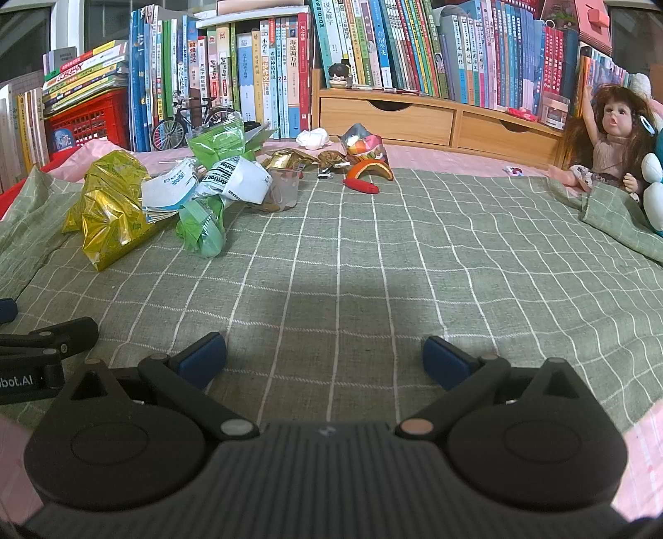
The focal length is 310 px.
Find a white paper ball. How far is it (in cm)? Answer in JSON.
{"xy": [313, 138], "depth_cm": 42.6}
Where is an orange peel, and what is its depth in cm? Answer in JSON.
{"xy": [371, 169], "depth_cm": 32.6}
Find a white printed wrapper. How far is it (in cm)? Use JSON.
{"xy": [240, 183], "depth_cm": 20.7}
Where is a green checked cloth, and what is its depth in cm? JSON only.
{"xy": [373, 265], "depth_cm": 20.4}
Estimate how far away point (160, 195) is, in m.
0.234
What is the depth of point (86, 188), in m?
0.213
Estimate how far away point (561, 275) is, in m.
0.198
